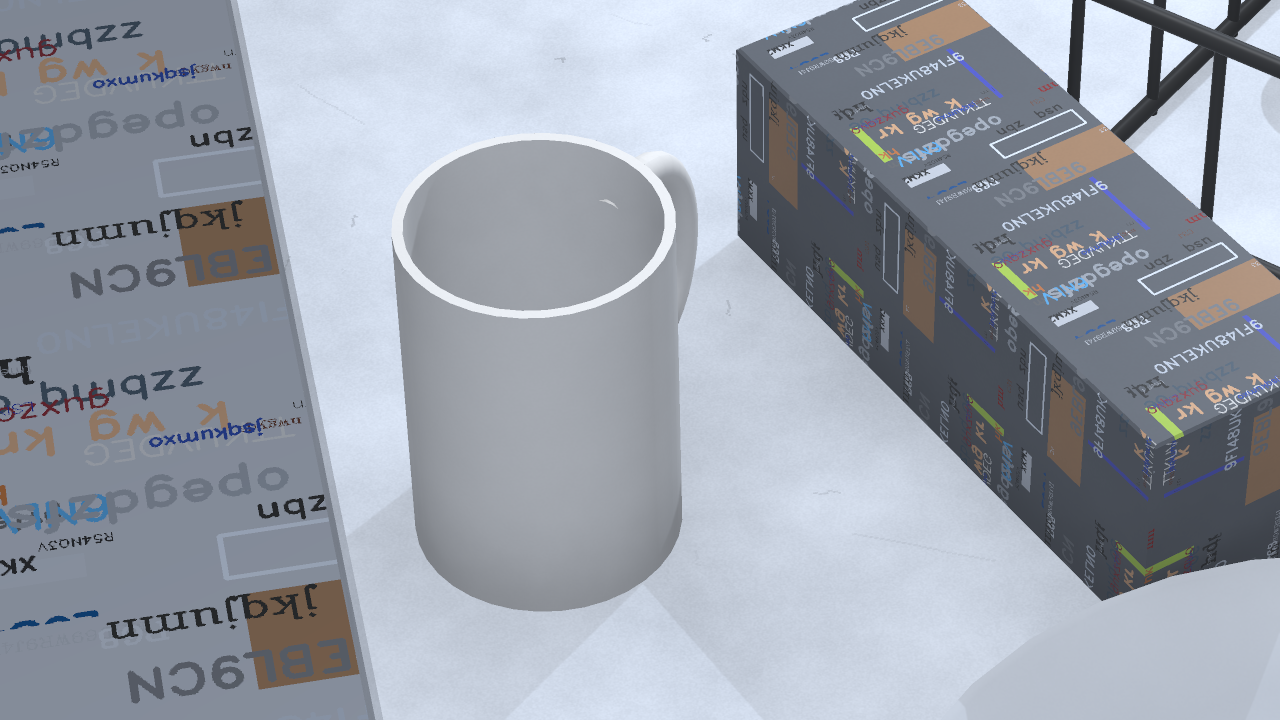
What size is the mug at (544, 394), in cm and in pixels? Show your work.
Real size: about 13.3 cm
Endpoints: (544, 133), (544, 610)
Size in pixels = 610 - 133 = 477 px
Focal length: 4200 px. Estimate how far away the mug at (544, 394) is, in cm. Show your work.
Depth = focal length * real size / size in pixels = 4200 * 13.3 / 477 = 117.1 cm
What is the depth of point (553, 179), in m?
1.161
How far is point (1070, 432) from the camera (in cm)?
114.8
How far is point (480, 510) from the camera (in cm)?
115.1
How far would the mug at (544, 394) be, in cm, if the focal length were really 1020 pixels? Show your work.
Depth = focal length * real size / size in pixels = 1020 * 13.3 / 477 = 28.4 cm
